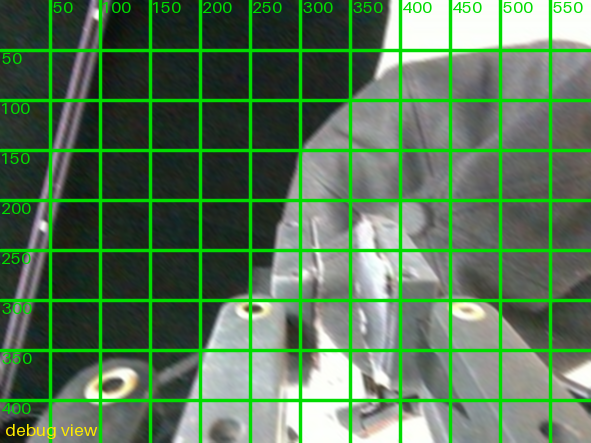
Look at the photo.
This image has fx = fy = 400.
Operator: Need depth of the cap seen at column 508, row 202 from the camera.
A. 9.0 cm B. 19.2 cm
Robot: B
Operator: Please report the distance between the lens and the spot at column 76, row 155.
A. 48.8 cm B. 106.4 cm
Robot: B
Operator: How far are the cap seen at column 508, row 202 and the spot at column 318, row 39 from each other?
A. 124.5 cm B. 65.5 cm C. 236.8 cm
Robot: A
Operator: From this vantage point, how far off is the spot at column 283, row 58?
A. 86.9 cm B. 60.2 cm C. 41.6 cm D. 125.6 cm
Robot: D
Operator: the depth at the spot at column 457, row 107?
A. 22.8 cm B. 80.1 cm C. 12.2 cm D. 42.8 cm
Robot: A
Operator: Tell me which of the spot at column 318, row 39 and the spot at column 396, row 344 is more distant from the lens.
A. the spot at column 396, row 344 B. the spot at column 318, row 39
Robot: B
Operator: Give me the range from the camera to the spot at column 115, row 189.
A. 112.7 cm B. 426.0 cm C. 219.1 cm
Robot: A
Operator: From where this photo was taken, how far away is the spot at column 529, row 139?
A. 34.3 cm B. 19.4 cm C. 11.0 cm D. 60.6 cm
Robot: B
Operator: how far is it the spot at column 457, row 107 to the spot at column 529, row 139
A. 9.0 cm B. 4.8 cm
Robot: B
